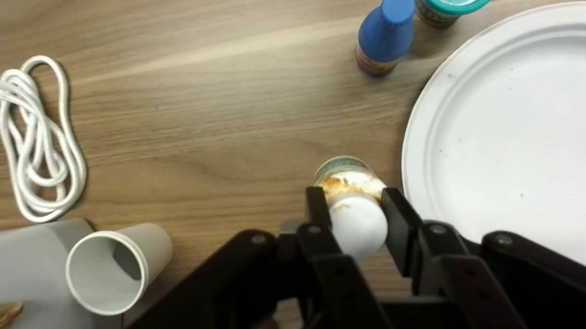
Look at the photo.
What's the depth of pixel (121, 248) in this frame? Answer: 0.323 m.
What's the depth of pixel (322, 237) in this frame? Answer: 0.122 m.
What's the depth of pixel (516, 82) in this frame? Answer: 0.283 m.
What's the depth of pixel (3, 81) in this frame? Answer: 0.331 m.
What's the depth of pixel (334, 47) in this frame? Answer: 0.301 m.
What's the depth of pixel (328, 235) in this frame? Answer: 0.124 m.
